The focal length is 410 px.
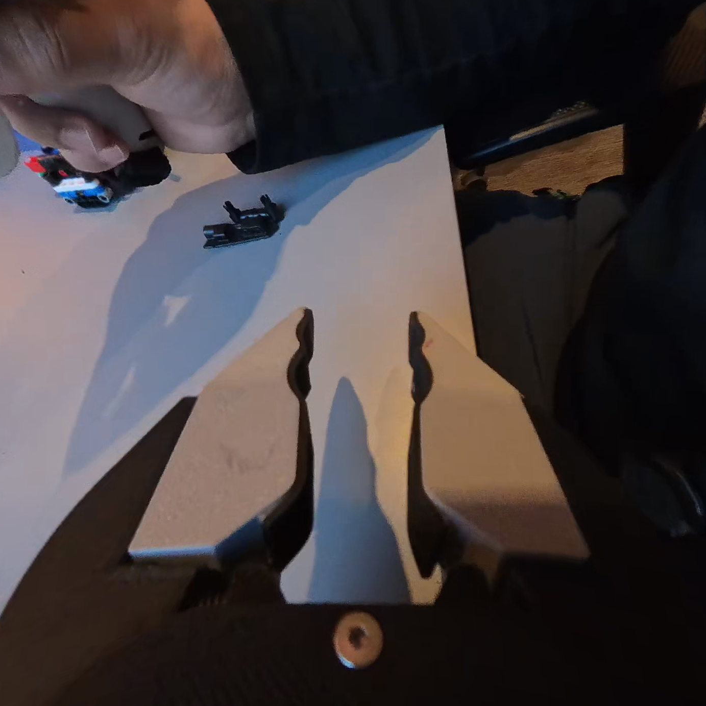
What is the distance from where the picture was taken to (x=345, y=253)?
217 mm

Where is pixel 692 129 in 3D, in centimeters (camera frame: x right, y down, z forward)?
(25.4, -16.7, 30.0)

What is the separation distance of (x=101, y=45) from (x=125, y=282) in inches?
5.29

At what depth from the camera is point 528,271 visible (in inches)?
10.68

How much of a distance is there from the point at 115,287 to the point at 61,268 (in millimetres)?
55

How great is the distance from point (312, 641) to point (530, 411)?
0.206ft

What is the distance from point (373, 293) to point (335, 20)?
13.2 centimetres

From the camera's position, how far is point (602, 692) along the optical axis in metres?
0.045

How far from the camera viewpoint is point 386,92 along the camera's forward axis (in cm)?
21.8

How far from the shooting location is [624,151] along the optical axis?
0.337m

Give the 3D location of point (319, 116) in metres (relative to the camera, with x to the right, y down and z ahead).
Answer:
(-0.017, -0.125, 0.217)

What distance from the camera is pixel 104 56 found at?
5.96 inches

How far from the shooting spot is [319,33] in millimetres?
198

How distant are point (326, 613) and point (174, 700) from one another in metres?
0.018

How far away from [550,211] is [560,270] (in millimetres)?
55

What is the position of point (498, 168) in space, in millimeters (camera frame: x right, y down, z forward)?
(387, -489, 1076)

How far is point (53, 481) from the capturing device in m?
0.203

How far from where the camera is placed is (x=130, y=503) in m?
0.071
